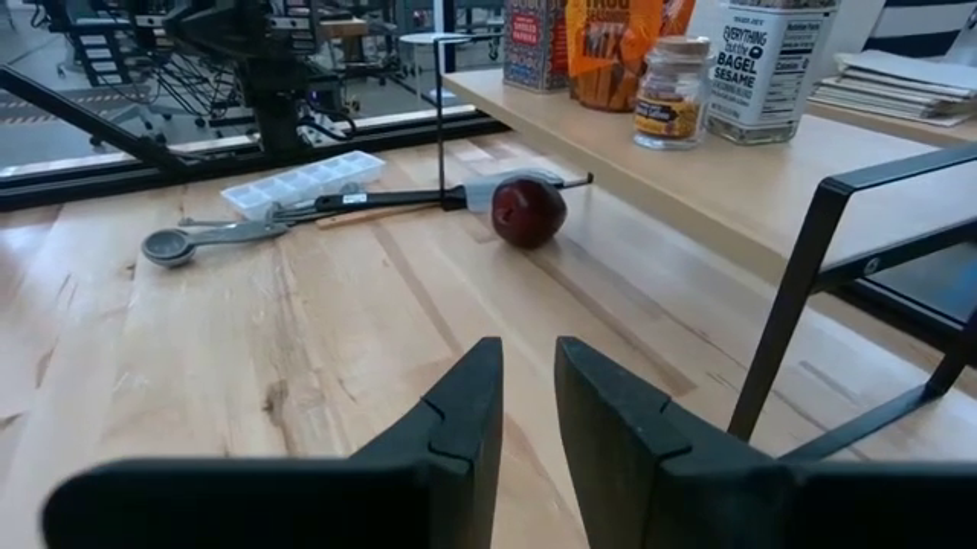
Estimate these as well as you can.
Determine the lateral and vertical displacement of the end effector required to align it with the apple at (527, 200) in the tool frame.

0.026 m right; 0.043 m down

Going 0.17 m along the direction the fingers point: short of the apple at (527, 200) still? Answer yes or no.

Yes

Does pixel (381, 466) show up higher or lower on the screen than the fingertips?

Lower

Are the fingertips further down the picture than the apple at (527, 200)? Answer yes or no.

Yes

